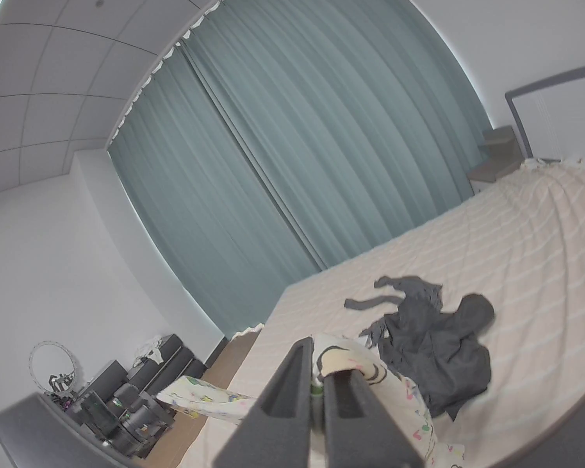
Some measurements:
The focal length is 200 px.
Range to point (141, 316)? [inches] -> That's 72.4 inches.
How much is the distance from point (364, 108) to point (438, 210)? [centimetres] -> Roughly 91.1 centimetres.
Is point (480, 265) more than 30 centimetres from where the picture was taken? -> yes
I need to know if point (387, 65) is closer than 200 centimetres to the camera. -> yes
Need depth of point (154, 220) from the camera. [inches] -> Depth: 80.3 inches.
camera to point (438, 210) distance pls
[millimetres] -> That's 1262 millimetres.
